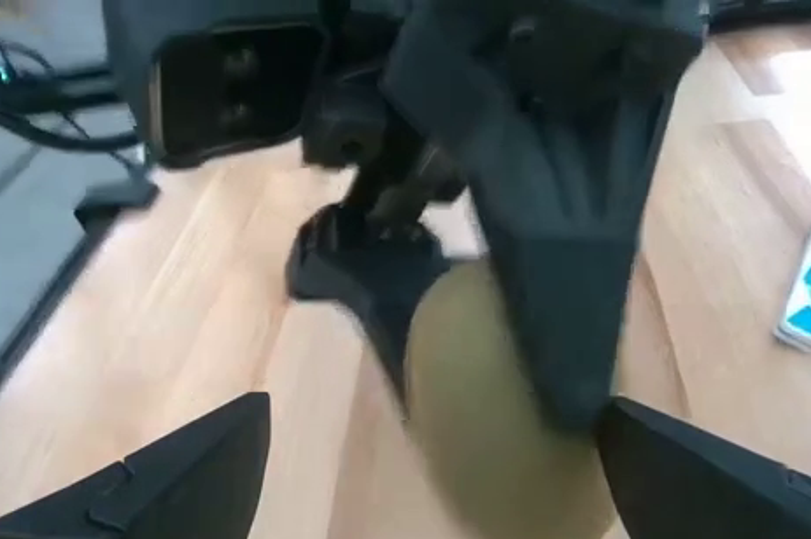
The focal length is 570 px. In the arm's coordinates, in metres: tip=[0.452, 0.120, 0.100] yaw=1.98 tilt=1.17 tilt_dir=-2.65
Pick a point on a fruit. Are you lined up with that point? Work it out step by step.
Fruit: at (508, 445)
Spot straight below the gripper: (448, 429)
Error right in the picture ~ 0.011 m
Error up in the picture ~ -0.005 m
Picture right, in the arm's axes = (cos(yaw), sin(yaw)) = (cos(1.98), sin(1.98)) = (-0.398, 0.917)
Picture up, in the arm's axes = (-sin(yaw), cos(yaw)) = (-0.917, -0.398)
Move = error right * picture right + error up * picture up = 0.011 * (-0.398, 0.917) + (-0.005) * (-0.917, -0.398) = (0.000, 0.012) m
Goal = tip + move = (0.452, 0.120) + (0.000, 0.012) = (0.452, 0.132) m
Distance to move = sqrt(0.000**2 + 0.012**2) = 0.012 m
Lined up (within 0.02 m)? 0.012 < 0.02, so yes
